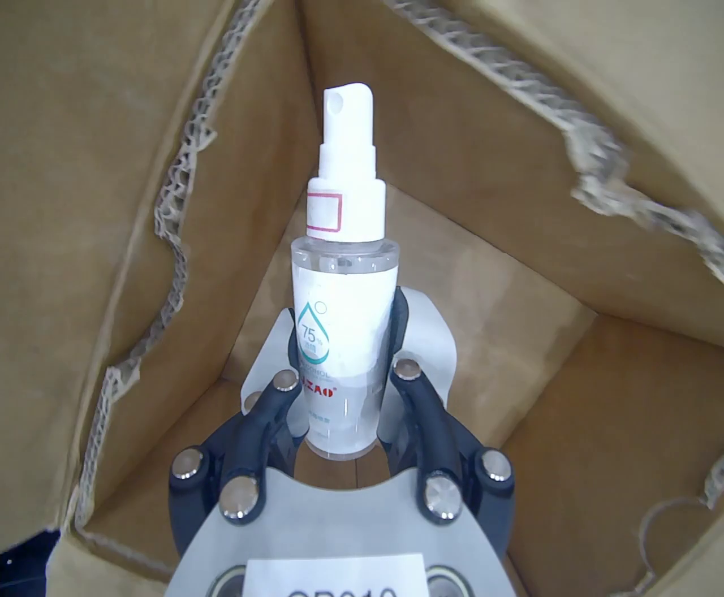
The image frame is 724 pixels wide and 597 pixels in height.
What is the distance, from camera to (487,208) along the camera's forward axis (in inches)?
6.74

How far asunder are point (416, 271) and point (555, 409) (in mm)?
187

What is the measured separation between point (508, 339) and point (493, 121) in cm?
21.6

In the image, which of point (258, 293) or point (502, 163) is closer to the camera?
point (502, 163)

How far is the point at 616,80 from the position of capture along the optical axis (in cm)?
7.1

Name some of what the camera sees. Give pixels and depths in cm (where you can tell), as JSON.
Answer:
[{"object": "clear spray bottle", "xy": [343, 317]}, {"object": "box", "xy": [509, 294], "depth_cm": 24.8}]

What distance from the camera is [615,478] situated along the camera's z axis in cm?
17.5

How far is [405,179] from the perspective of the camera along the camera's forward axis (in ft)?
0.64

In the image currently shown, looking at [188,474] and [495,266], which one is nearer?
[188,474]

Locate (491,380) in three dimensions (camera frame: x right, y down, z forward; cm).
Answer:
(13.8, 7.7, 26.7)

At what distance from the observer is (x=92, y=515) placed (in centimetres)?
12.0

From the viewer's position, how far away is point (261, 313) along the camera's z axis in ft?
0.79

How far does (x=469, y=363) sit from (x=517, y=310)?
68 mm

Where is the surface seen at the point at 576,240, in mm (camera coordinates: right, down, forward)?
(130, -36, 149)

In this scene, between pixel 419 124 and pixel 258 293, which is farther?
pixel 258 293

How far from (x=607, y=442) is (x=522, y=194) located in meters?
0.20

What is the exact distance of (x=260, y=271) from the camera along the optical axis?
0.22m

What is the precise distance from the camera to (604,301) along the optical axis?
0.706 ft
